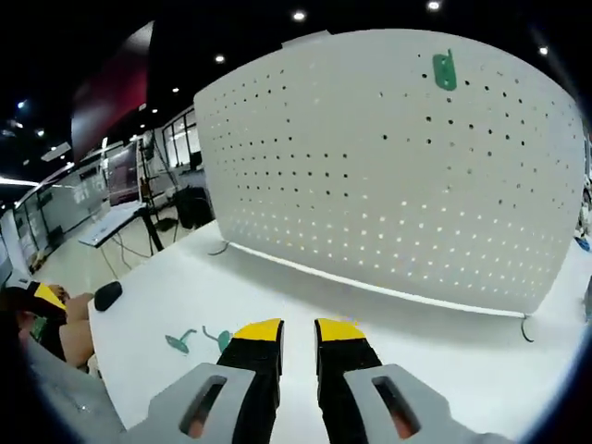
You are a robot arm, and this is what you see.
Prompt: Give me the depth of the point at (202, 116). No need to be exact. Say it as you would aloud.
Response: Thirty-two centimetres.

Prompt: Report the depth value at the point at (259, 312). No need to be exact. Say it as you would aloud.
Response: Twenty-eight centimetres.

Prompt: Let me know the depth of the point at (161, 255). No need to be exact. Say it as you would aloud.
Response: Forty-four centimetres.

